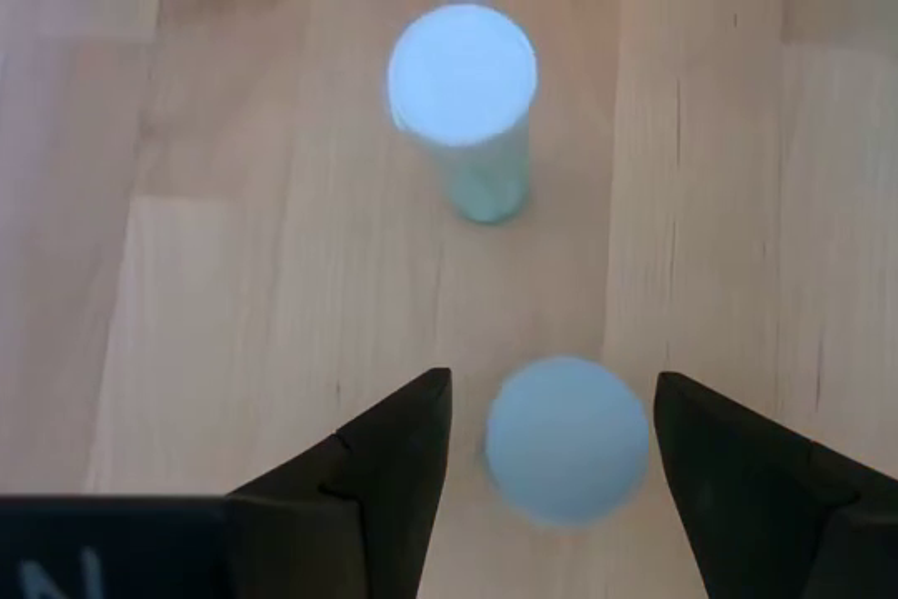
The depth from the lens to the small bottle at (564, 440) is 8.7 cm.
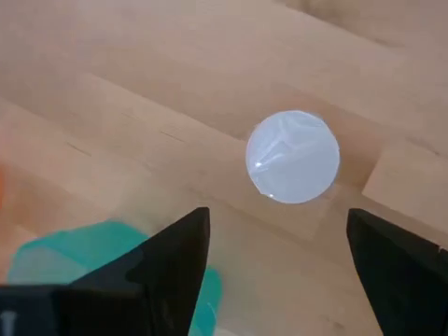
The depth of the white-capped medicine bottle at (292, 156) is 14.7 cm.
